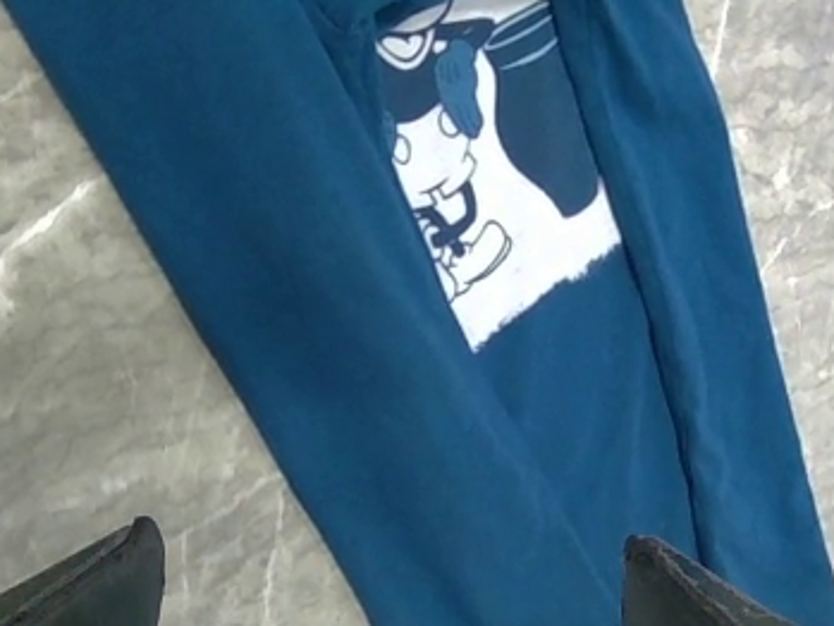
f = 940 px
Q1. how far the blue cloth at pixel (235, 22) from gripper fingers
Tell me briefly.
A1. Straight-line range from the fingertips to the blue cloth: 178mm.

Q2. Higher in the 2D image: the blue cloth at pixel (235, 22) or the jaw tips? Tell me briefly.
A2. The blue cloth at pixel (235, 22) is higher in the 2D image.

